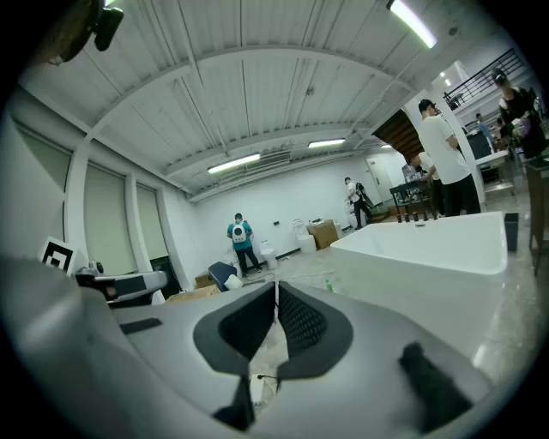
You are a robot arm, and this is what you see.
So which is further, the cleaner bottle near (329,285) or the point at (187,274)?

the point at (187,274)

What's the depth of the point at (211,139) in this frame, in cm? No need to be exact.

around 212 cm

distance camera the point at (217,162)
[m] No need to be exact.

around 2.90 m

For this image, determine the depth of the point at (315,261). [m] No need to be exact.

around 2.64 m

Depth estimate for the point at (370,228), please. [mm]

around 1549 mm

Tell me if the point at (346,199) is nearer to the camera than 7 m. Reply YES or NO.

YES

